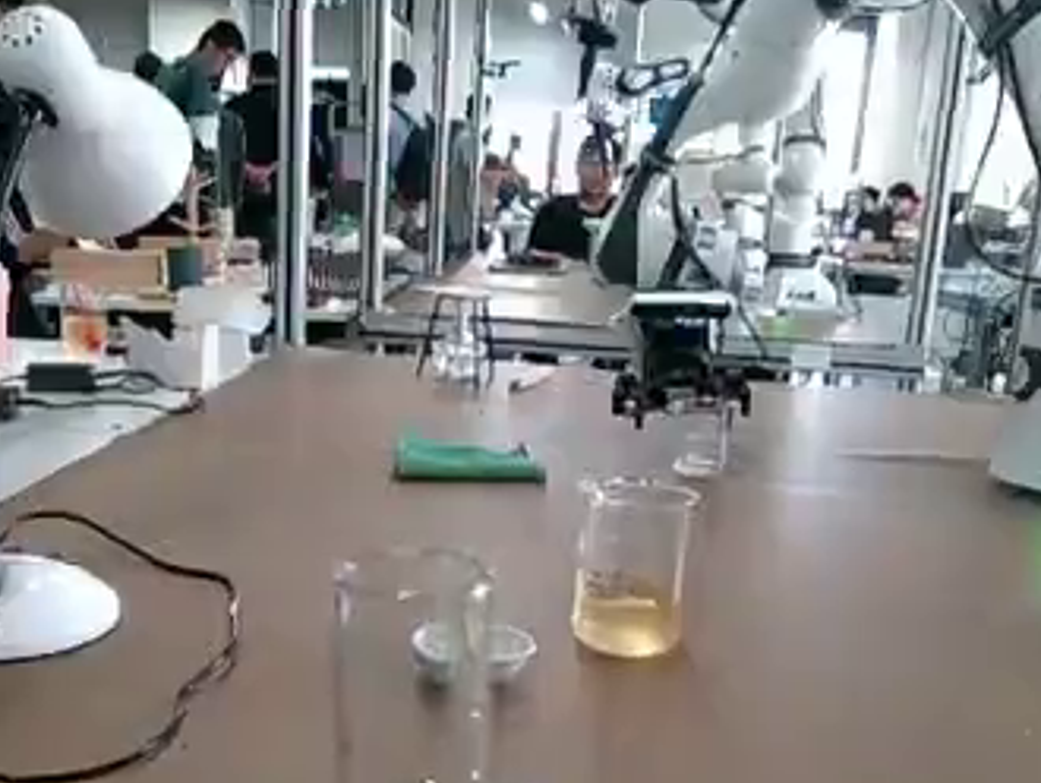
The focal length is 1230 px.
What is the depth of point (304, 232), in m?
2.126
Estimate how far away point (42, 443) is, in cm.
128.4
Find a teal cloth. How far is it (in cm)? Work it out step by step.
Pixel: (427, 459)
Endpoints: (395, 455), (540, 465)
Size in the image = sqrt((540 - 395)^2 + (465 - 455)^2) = 145 px
Physical size ≈ 14.3 cm
Distance from the camera = focal length * physical size / size in the image = 1230 * 14.3 / 145 = 121.3 cm
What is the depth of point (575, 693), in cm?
70.5
